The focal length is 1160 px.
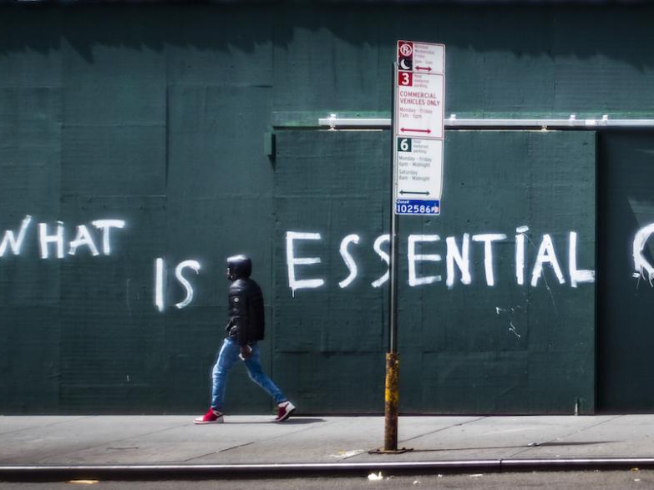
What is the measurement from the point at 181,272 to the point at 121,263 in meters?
0.68

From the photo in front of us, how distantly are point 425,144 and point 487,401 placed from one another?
3632 mm

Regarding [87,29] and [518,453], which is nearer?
[518,453]

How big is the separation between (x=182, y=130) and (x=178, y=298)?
185 centimetres

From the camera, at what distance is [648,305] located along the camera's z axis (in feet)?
40.9

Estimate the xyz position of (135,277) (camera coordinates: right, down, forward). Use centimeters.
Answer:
(-211, 36, 1275)

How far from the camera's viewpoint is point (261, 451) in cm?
1028

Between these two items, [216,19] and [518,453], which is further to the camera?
[216,19]

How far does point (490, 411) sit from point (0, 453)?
5.16m

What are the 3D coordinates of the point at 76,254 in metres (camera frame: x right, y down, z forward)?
(-2.77, 0.10, 12.81)

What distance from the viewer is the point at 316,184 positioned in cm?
1256

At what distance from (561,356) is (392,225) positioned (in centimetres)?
329

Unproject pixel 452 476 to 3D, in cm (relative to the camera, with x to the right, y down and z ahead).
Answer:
(101, 187, 932)

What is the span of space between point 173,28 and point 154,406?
4177mm

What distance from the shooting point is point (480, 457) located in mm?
9626

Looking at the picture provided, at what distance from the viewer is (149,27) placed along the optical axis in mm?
12808

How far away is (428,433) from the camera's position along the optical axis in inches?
442

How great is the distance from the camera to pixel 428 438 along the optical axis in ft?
35.7

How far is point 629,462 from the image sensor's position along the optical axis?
931 centimetres

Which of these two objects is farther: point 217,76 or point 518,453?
point 217,76

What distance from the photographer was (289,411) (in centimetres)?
1209
